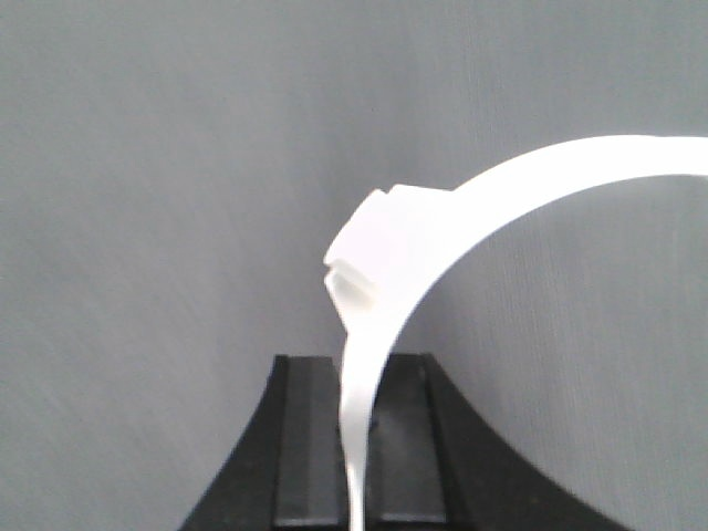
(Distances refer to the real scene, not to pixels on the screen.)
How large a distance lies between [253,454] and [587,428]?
0.240 meters

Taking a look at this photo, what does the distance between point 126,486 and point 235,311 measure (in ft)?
0.353

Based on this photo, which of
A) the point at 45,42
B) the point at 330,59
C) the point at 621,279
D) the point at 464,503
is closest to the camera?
the point at 464,503

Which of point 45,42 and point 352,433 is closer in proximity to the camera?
point 352,433

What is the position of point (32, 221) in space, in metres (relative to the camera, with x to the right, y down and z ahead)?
(-0.202, -0.017, 0.348)

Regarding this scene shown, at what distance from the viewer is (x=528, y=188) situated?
0.099m

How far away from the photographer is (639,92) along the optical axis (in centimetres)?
32.1

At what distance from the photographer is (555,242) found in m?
0.303

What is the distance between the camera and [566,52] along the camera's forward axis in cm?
33.3

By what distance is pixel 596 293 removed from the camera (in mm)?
293

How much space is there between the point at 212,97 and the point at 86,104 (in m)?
0.087

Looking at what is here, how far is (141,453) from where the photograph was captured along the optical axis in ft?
0.984

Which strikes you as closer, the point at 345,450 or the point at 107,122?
the point at 345,450

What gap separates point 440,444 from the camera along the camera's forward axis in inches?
3.35

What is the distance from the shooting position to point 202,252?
32.8 cm

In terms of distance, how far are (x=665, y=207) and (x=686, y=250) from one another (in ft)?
0.084

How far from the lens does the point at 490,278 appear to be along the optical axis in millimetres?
302

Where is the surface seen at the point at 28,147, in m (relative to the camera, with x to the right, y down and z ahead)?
(-0.214, -0.066, 0.363)

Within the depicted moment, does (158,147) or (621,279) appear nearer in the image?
(621,279)

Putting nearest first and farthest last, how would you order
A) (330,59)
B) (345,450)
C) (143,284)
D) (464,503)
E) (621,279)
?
(464,503) < (345,450) < (621,279) < (143,284) < (330,59)

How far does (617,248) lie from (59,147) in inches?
13.65

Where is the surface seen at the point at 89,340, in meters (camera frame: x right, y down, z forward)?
(-0.154, 0.054, 0.321)

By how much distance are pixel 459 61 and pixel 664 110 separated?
4.74 inches
